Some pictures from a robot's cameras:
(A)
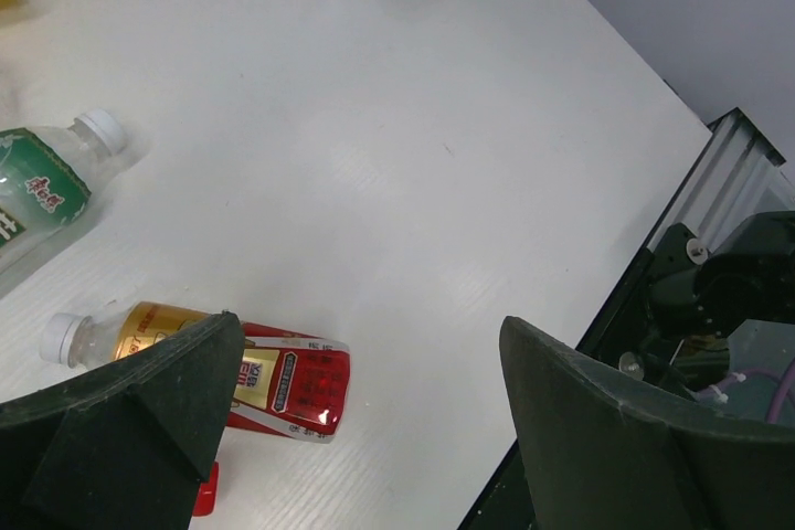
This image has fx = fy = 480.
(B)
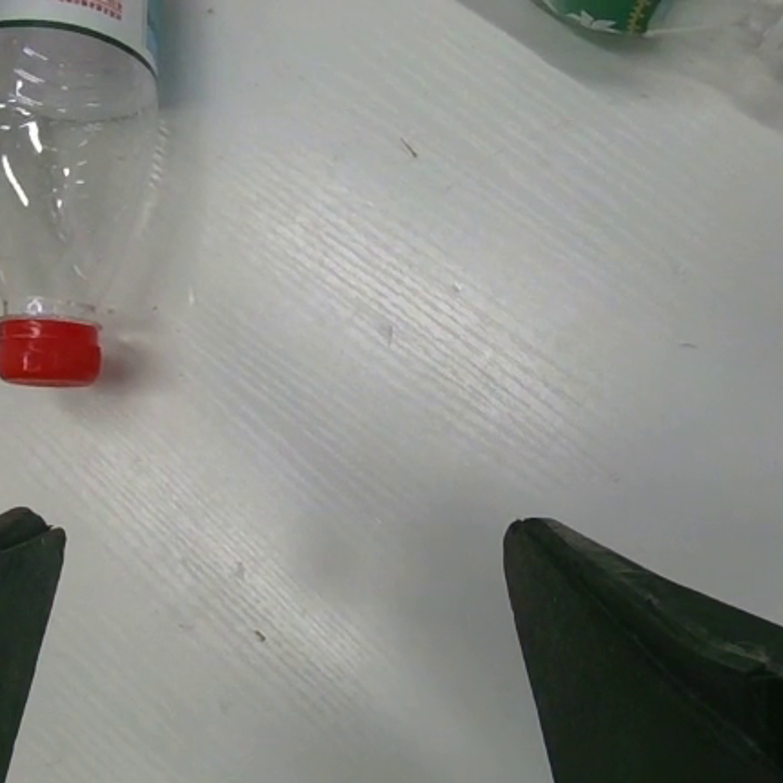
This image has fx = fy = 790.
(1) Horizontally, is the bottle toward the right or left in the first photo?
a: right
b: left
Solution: b
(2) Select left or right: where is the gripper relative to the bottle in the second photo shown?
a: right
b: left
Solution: a
